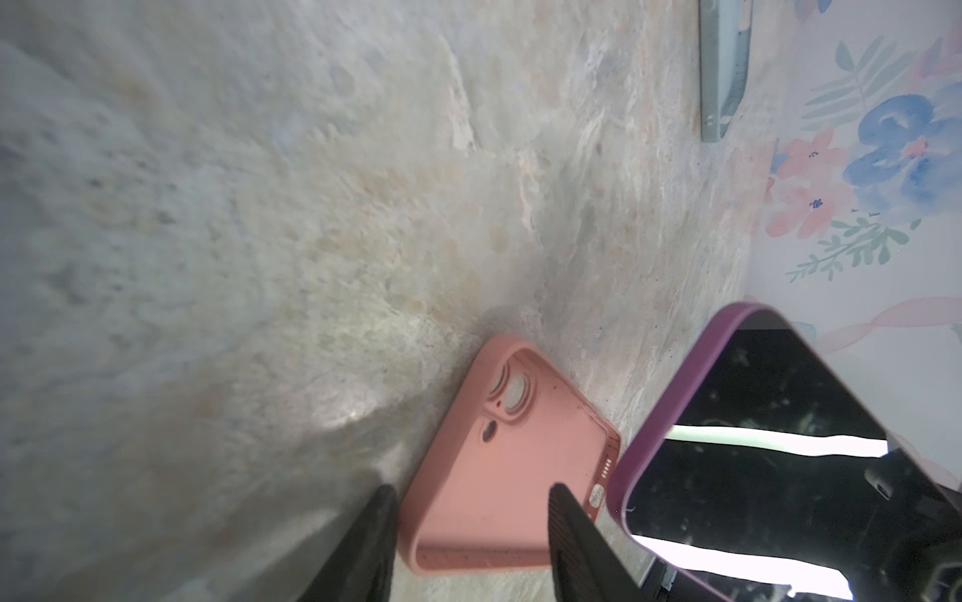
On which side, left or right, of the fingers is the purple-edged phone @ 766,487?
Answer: right
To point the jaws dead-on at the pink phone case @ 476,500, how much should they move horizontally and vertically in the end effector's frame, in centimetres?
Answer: right: 0.2 cm, then down: 2.7 cm
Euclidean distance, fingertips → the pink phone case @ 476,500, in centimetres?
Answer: approx. 3.4 cm
